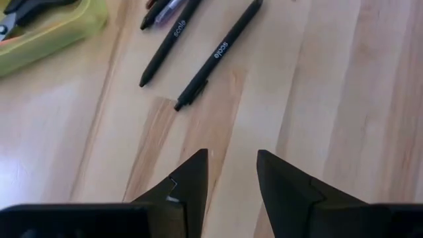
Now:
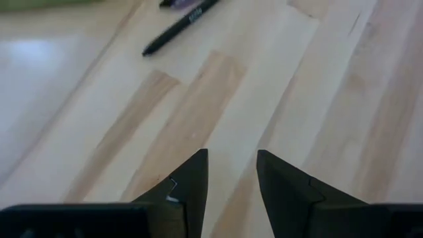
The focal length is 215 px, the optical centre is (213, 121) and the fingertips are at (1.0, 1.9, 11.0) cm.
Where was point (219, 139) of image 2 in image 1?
[236, 152]
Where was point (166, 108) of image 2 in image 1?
[179, 132]
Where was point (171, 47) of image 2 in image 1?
[165, 69]
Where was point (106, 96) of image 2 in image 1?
[120, 134]
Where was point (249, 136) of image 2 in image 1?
[264, 145]
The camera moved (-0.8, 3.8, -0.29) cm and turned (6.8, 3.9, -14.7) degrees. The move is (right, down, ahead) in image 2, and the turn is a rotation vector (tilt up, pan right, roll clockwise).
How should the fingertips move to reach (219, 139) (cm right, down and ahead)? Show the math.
Same point in image 1: (236, 152)
Lens distortion: small
Corrected for the turn = (236, 152) rotated by (-6.8, -3.9, 14.7) degrees = (210, 181)
Shift in y = 181 - 139 = 42 px
Pixels from centre = 181 - 121 = 60 px
Depth = (focal length * move down - pixels from centre * move ahead) / shift = (215 * 3.8 - 60 * (-0.29)) / 42 = (817 - (-17.4)) / 42 = 834.4 / 42 = 19.9 cm
Right of the camera = (x - centre x) * depth / focal length = (219 - 213) * 19.9 / 215 = 0.6 cm
Down from the camera = (y - centre y) * depth / focal length = (139 - 121) * 19.9 / 215 = 1.7 cm
From the fingertips = (right, down, depth) - fingertips = (0.6, 1.7, 19.9) - (1.0, 1.9, 11.0) = (-0.4, -0.2, 8.9) cm
Between the fingers? no
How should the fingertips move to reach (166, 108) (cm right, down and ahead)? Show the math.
Same point in image 1: (179, 132)
Lens distortion: small
Corrected for the turn = (179, 132) rotated by (-6.8, -3.9, 14.7) degrees = (158, 147)
Shift in y = 147 - 108 = 39 px
Pixels from centre = 147 - 121 = 26 px
Depth = (focal length * move down - pixels from centre * move ahead) / shift = (215 * 3.8 - 26 * (-0.29)) / 39 = (817 - (-7.54)) / 39 = 824.54 / 39 = 21.1 cm
Right of the camera = (x - centre x) * depth / focal length = (166 - 213) * 21.1 / 215 = -4.6 cm
Down from the camera = (y - centre y) * depth / focal length = (108 - 121) * 21.1 / 215 = -1.3 cm
From the fingertips = (right, down, depth) - fingertips = (-4.6, -1.3, 21.1) - (1.0, 1.9, 11.0) = (-5.6, -3.2, 10.1) cm
Between the fingers? no
